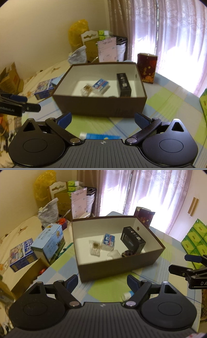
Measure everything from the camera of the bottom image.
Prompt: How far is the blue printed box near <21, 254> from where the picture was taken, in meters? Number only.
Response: 0.598

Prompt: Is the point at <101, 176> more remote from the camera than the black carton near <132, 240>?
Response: yes

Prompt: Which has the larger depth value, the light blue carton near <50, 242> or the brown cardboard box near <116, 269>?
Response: light blue carton

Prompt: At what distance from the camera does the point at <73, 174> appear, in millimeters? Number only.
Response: 1353

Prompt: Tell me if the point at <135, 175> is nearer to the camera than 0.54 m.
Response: no

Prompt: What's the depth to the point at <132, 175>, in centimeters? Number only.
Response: 101.2

